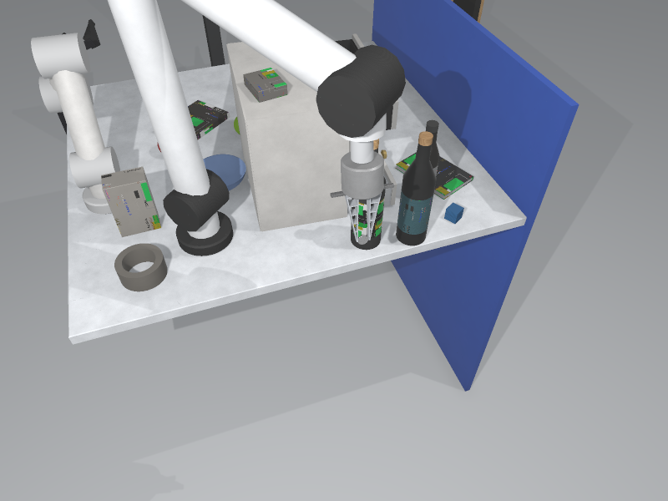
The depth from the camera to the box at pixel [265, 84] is 1.17 m.
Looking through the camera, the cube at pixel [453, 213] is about 1.36 m away.
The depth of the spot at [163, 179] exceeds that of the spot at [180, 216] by 0.27 m.
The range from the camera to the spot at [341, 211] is 1.38 m.
